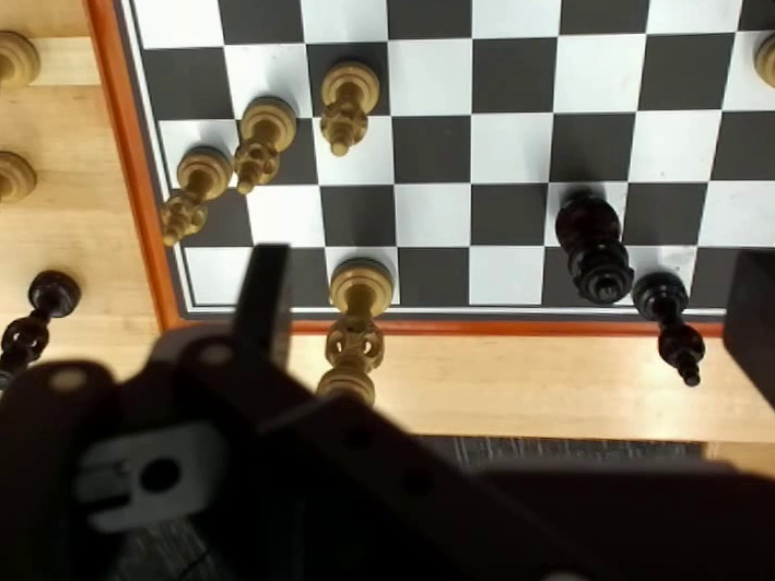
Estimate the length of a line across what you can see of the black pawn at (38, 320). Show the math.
Physical size ≈ 7.8 cm
Opposite edges: (0, 388), (65, 275)
Apparent size = √((65 − 0)² + (388 − 275)²) = 130 px
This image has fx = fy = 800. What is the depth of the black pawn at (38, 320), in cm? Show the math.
Depth = focal length × physical size / apparent size = 800 × 7.8 / 130 = 48.0 cm
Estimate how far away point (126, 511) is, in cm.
11.0
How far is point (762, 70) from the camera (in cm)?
37.0
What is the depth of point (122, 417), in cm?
10.7
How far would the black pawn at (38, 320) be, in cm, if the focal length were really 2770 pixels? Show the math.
Depth = focal length × physical size / apparent size = 2770 × 7.8 / 130 = 166.2 cm
